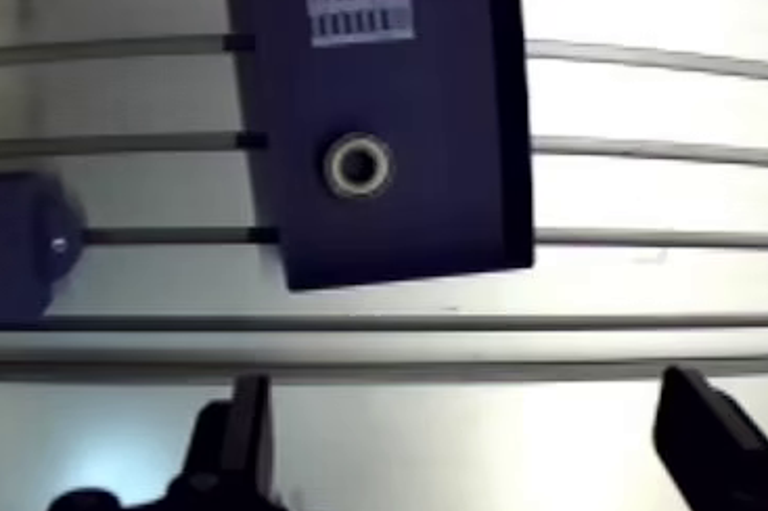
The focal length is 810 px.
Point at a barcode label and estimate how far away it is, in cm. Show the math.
Pixel: (360, 5)
Endpoints: (305, 12), (414, 1)
Span in the image = sqrt((414 - 305)^2 + (12 - 1)^2) = 110 px
Physical span ≈ 5.3 cm
Distance from the camera = focal length * physical span / span in the image = 810 * 5.3 / 110 = 39.0 cm
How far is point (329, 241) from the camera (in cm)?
41.2
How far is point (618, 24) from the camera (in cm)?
38.1
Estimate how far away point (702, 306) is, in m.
0.437
